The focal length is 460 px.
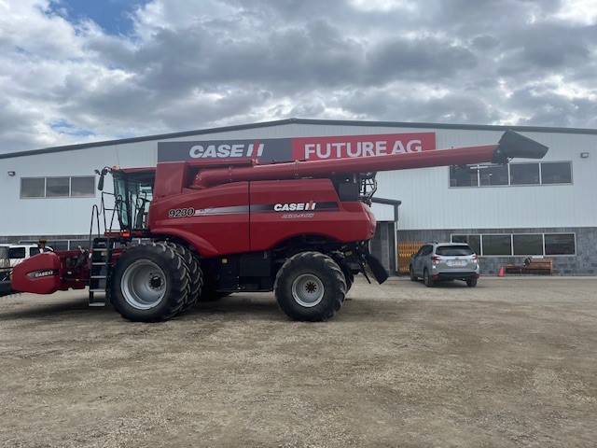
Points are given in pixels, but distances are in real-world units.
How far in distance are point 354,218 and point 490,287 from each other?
899 cm

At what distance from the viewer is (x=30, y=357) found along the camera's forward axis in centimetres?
614

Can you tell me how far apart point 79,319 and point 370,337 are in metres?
5.79

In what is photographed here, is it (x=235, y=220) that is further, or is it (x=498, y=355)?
(x=235, y=220)

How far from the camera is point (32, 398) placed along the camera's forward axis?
15.1ft

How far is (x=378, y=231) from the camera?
869 inches

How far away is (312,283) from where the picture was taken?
8.74 metres

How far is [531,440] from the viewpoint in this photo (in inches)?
142

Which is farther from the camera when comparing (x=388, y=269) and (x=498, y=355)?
(x=388, y=269)

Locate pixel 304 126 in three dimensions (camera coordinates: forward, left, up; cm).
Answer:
(2223, -29, 467)

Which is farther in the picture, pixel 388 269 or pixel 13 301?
pixel 388 269

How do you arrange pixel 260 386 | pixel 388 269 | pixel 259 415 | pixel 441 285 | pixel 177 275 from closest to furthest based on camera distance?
pixel 259 415
pixel 260 386
pixel 177 275
pixel 441 285
pixel 388 269

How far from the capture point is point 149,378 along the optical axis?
204 inches

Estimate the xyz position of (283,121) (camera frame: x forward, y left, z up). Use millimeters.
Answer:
(22219, 736, 4887)

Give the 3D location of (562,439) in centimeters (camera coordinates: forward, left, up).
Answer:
(364, -207, -168)

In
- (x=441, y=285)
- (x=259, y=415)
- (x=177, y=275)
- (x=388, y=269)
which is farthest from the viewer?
(x=388, y=269)

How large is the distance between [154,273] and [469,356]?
5909 mm

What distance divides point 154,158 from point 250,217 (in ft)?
50.6

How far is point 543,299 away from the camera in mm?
12367

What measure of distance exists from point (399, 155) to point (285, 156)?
13469mm

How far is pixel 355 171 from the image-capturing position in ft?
30.1

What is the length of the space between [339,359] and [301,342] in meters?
1.12

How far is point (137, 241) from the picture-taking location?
1006 centimetres
